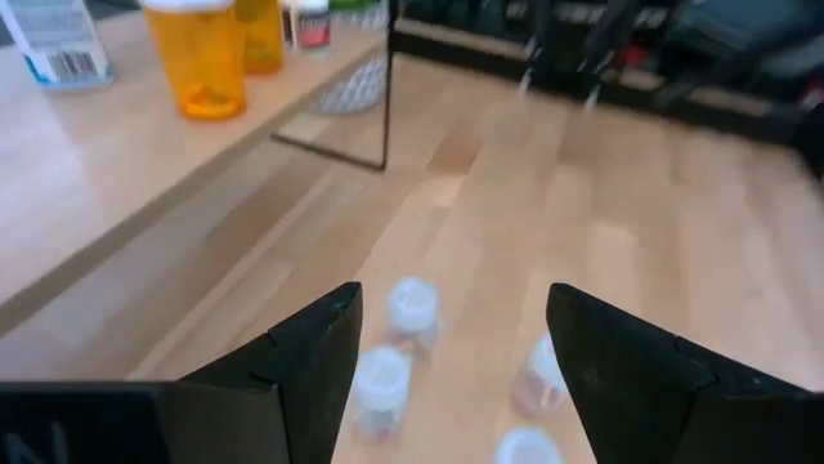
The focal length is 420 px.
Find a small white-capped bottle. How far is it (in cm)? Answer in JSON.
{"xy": [384, 365], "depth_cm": 23.1}
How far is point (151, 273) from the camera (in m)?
0.34
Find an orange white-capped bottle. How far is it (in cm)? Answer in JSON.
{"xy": [193, 25], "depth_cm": 19.9}
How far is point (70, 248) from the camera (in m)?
0.15
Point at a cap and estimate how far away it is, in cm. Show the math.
Location: (413, 298)
Edges: (413, 277), (413, 330)
Apparent size = 330 - 277 = 53 px
True size ≈ 3.5 cm
Distance = focal length × true size / apparent size = 420 × 3.5 / 53 = 27.7 cm
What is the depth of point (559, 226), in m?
0.43
